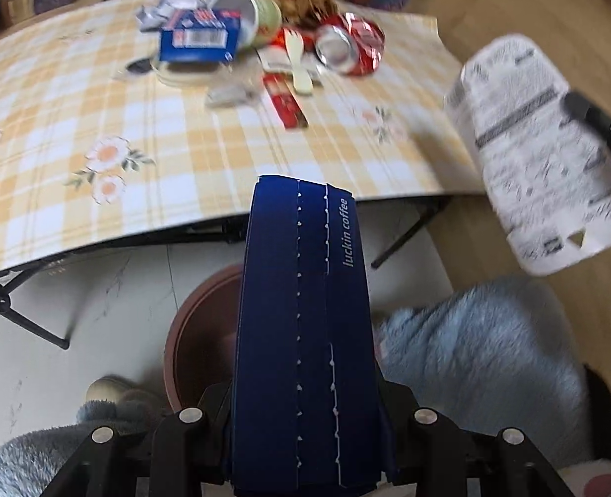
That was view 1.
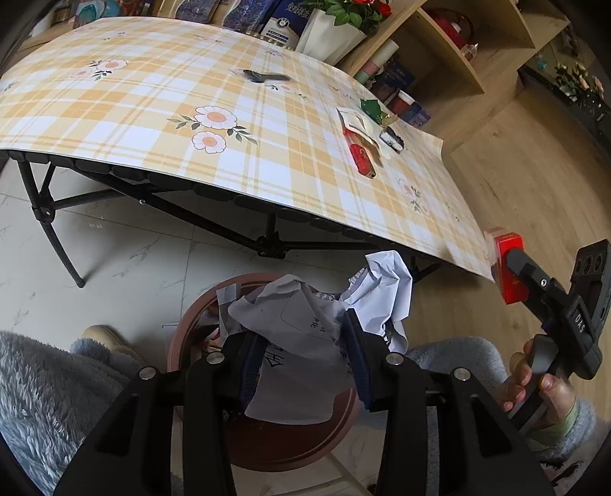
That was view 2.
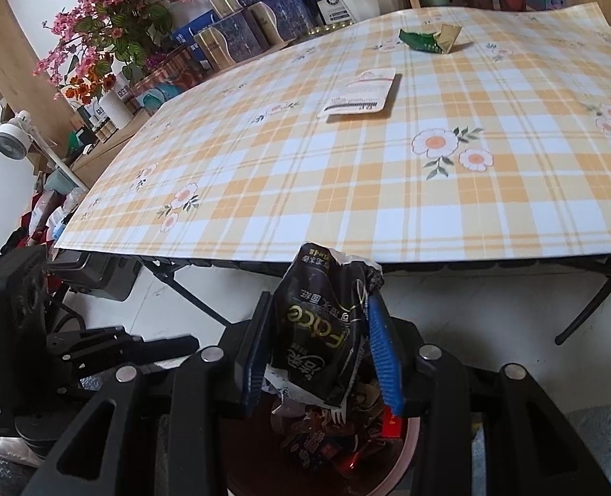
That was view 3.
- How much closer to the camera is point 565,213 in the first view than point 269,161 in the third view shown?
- 0.123 meters
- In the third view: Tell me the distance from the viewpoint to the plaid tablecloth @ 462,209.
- 0.163 meters
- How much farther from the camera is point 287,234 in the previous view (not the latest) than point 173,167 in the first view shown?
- 0.203 meters
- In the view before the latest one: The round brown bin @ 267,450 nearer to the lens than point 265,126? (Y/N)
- N
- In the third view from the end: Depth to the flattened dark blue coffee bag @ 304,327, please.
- 0.090 meters
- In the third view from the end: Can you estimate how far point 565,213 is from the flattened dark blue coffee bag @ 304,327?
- 0.198 meters
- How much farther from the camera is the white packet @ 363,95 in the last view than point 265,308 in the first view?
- 0.169 meters
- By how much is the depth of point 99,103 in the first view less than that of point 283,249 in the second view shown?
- 0.153 meters
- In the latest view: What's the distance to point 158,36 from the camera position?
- 0.879 meters
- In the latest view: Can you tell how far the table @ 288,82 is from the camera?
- 0.398 meters
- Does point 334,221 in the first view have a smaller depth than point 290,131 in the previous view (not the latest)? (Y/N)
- Y
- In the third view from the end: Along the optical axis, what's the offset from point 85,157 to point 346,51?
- 0.118 meters
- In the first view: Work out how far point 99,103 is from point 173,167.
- 0.127 meters
